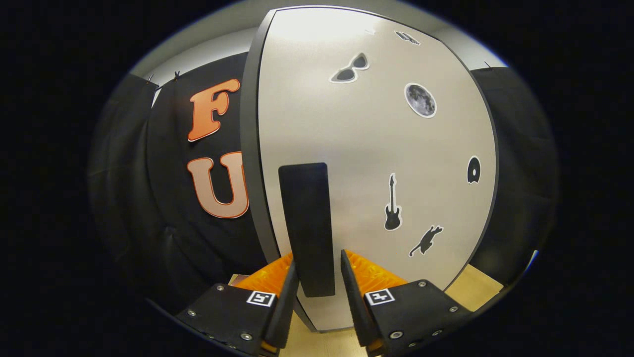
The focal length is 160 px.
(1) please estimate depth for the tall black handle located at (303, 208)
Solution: Roughly 10.3 cm.
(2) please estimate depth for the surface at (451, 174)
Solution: Roughly 14.7 cm.
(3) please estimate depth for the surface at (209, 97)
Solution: Roughly 48.3 cm.
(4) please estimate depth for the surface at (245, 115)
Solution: Roughly 11.9 cm.
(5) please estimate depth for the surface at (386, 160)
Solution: Roughly 13.7 cm.
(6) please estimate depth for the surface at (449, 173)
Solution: Roughly 14.6 cm.
